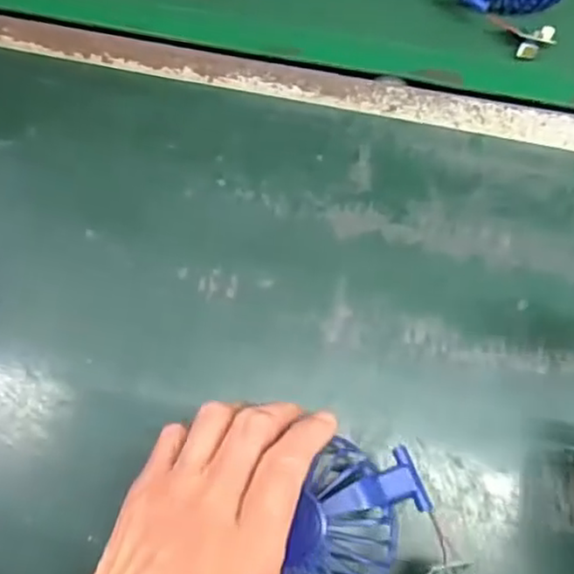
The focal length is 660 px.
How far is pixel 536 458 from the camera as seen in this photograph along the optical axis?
375 millimetres

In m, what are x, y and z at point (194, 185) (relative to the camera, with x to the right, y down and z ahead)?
(-0.058, -0.063, 0.401)

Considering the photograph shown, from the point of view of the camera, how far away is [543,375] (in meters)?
0.390

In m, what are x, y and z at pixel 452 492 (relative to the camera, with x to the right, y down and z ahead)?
(0.086, 0.107, 0.368)

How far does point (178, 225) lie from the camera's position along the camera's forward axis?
1.288 feet

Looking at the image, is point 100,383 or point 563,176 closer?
point 100,383

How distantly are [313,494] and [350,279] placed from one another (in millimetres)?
130

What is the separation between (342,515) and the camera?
313 millimetres

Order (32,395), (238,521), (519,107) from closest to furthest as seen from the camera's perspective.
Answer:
(238,521) → (32,395) → (519,107)

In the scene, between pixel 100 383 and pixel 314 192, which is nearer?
pixel 100 383

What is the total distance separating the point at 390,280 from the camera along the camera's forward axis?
39.6 cm

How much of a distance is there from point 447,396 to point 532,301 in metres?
0.076

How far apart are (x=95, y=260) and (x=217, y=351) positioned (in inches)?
3.51

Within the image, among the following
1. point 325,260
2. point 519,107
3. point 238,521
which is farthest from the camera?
point 519,107

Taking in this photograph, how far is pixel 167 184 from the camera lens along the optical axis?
39.9 centimetres

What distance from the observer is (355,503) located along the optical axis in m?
0.316

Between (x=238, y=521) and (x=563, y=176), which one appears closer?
(x=238, y=521)

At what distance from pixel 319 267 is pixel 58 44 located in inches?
9.13

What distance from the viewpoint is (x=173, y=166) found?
403 millimetres

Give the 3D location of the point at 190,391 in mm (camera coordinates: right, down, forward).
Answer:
(-54, 58, 368)

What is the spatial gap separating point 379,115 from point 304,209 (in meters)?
0.080

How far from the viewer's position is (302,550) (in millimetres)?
307

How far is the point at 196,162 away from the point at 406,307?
15.4 centimetres
